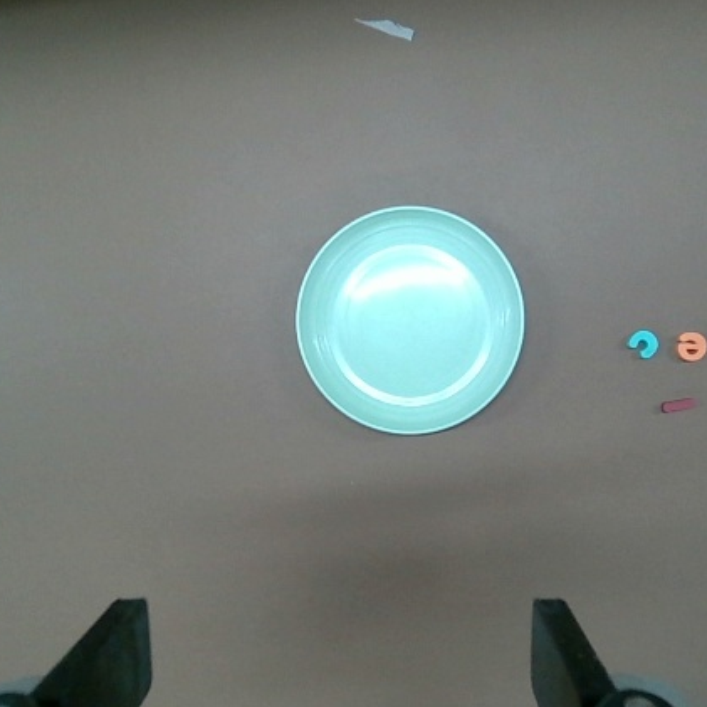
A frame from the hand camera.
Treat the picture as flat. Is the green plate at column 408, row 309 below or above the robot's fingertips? above
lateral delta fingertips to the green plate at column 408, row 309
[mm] 33 right
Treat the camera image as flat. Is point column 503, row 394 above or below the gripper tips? above
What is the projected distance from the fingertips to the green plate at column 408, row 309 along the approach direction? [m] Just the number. 0.424
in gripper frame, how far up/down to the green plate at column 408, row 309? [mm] 76 up
